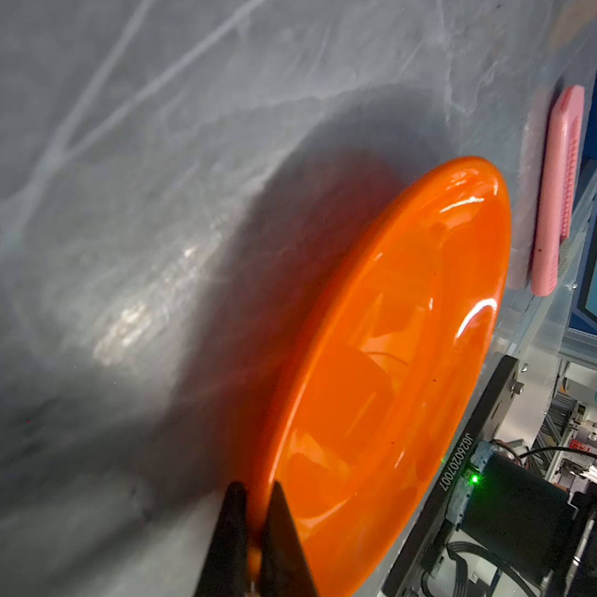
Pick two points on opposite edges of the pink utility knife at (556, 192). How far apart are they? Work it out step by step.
Real span ~ 14.0 cm
Endpoints: (544, 296), (569, 86)
Apparent span = sqrt((569 - 544)**2 + (296 - 86)**2) = 211 px
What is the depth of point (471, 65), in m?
0.128
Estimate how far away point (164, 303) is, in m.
0.073
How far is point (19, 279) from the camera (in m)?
0.055
